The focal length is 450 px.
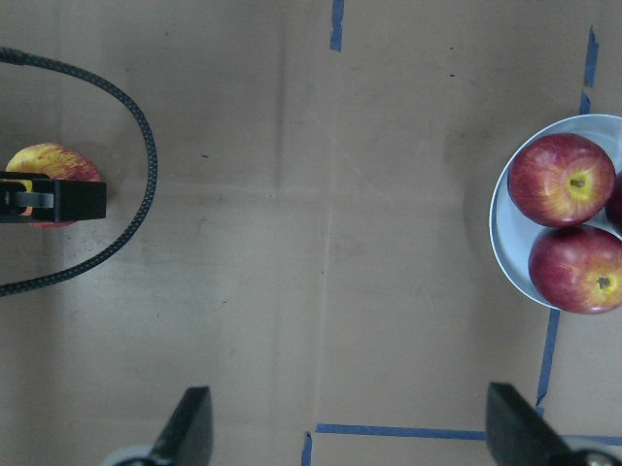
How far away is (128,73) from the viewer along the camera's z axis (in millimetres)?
406

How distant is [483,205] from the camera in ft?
1.402

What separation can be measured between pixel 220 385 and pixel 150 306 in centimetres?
10.5

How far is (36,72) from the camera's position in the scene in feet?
1.329

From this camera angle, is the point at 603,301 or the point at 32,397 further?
the point at 32,397

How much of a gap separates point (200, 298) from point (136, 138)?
162 mm

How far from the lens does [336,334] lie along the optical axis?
1.460ft

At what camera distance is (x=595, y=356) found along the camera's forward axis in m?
0.452

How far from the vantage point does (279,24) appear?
15.79 inches

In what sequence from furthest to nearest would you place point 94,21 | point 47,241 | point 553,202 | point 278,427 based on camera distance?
point 278,427
point 47,241
point 94,21
point 553,202

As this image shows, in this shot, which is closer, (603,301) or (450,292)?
(603,301)

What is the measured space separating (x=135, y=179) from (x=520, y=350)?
411mm

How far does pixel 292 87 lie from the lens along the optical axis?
40.9cm

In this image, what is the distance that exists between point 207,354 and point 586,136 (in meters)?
0.412

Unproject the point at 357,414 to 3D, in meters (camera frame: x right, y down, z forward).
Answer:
(0.045, 0.183, 0.458)

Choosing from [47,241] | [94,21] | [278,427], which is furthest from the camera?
[278,427]

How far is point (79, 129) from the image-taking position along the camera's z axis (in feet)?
1.355

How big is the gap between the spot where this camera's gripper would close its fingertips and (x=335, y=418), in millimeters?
325

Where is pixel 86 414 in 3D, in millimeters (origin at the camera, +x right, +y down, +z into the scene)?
(-227, 181, 452)

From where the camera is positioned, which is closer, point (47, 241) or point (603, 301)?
point (603, 301)

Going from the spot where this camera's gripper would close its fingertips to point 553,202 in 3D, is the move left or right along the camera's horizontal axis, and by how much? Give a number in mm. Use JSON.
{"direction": "right", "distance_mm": 179}

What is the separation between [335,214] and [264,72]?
14.4 cm

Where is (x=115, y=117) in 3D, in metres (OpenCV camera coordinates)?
(-0.180, -0.107, 0.412)

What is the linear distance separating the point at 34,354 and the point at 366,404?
333 millimetres

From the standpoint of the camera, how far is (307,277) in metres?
0.436

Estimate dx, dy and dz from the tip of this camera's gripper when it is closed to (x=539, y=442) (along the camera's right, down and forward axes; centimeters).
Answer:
(4.4, -0.6, -5.0)

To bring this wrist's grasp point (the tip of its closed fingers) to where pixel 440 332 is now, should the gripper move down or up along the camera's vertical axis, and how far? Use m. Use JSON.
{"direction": "down", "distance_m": 0.039}
